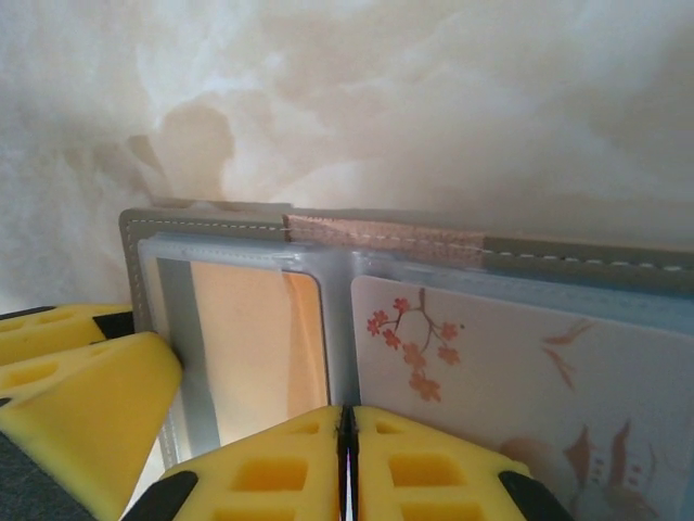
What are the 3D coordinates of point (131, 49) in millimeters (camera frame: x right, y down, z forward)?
(-54, -54, 106)

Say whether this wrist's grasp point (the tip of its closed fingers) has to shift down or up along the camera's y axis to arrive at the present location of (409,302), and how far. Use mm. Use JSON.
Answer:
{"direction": "up", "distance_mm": 28}

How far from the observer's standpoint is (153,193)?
0.388 ft

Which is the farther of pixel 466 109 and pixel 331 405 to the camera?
pixel 331 405

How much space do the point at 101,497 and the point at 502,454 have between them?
0.082 meters

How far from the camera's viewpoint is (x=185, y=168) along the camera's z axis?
0.356ft

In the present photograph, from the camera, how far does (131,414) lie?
99 millimetres

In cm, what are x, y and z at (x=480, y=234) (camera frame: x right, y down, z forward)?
(2.3, -0.5, 7.3)

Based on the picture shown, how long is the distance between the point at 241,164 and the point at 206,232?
2.2 centimetres

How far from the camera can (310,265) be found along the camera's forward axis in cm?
8.8

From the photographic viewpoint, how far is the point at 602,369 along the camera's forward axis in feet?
0.209

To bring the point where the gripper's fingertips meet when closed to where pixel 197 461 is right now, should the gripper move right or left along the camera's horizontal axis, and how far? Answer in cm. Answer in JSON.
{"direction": "left", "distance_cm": 2.4}

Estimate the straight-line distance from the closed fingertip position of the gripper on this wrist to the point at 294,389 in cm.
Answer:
1.6

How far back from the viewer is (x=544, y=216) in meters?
0.068

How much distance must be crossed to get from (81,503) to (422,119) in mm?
100

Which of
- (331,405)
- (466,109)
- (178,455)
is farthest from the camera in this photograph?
(178,455)

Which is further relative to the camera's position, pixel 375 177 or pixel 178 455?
pixel 178 455

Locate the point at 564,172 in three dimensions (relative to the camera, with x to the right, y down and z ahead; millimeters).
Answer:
(33, -14, 65)

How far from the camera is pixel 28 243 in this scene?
17.0 cm

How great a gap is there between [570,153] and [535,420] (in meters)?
0.043

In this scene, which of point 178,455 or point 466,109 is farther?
point 178,455

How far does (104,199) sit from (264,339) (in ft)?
0.246

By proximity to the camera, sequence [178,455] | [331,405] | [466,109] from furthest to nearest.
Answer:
[178,455] > [331,405] > [466,109]

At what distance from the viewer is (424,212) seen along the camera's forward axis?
7.8 centimetres

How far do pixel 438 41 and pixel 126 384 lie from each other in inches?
3.85

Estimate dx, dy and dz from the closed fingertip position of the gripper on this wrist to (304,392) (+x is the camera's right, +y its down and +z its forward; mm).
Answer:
(-11, -6, 5)

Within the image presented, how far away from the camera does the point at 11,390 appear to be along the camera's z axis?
85 mm
